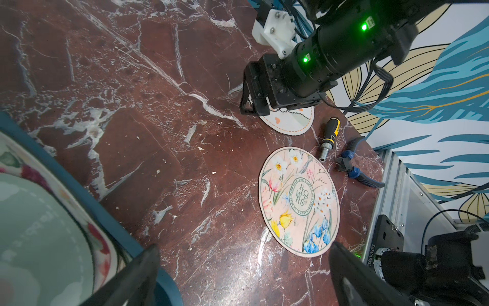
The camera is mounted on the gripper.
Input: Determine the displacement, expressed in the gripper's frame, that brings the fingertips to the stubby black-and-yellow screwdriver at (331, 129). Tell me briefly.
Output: You'd move 0.193 m right, 0.040 m down and 0.294 m forward.
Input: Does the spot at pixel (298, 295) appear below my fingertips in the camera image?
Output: Yes.
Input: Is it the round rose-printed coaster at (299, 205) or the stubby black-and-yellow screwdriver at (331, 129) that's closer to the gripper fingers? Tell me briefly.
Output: The answer is the round rose-printed coaster.
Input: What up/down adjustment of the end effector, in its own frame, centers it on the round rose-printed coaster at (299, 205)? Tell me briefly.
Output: It's 0.127 m down in the gripper's frame.
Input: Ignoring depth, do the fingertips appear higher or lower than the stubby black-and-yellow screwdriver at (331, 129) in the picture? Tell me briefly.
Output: In the picture, the fingertips appear lower than the stubby black-and-yellow screwdriver at (331, 129).
